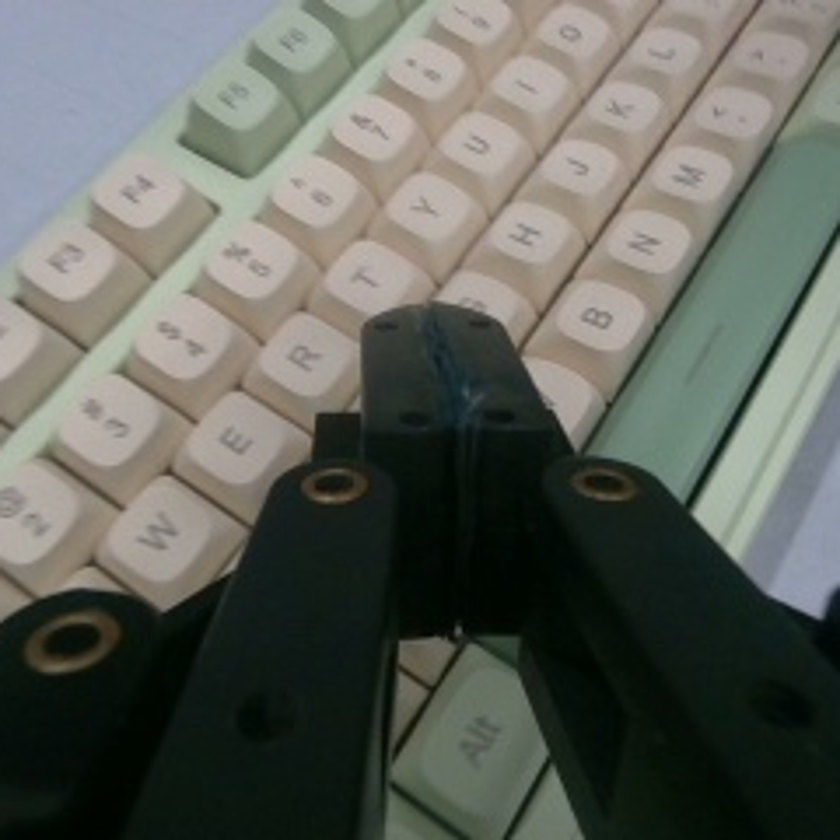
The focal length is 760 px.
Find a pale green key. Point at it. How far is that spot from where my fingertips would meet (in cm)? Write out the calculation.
Where the fingertips would meet: at (418, 388), depth ~ 10.8 cm
Pale green key: at (243, 117), depth ~ 14.9 cm
Ahead = object depth - fingertip depth = 14.9 - 10.8 = 4.1 cm
Right of the fingertips ~ -3.3 cm
Down from the fingertips ~ -5.5 cm
Distance = sqrt(ahead**2 + right**2 + down**2) = sqrt(4.1**2 + (-3.3)**2 + (-5.5)**2) = 7.6 cm
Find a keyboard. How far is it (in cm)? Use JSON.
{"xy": [628, 173], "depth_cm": 14.8}
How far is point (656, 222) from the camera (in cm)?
13.8
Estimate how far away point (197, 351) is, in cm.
12.9
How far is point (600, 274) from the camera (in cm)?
13.7
